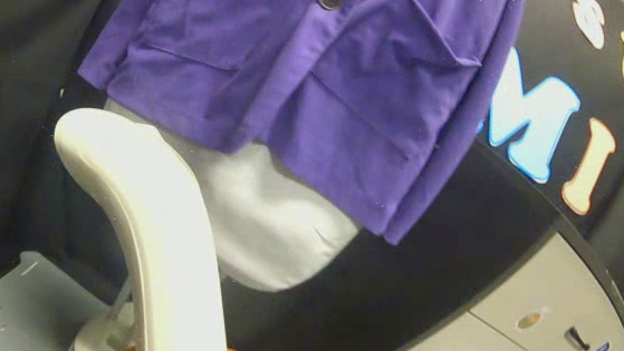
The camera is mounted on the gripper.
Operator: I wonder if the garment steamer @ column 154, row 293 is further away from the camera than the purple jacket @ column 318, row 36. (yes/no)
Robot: no
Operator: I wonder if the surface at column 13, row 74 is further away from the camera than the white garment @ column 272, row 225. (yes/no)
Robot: yes
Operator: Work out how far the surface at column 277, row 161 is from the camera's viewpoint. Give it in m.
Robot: 0.345 metres
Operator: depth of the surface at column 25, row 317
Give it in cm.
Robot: 75.9 centimetres
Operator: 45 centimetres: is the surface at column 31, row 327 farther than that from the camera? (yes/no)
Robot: yes
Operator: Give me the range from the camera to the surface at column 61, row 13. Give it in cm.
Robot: 57.8 centimetres
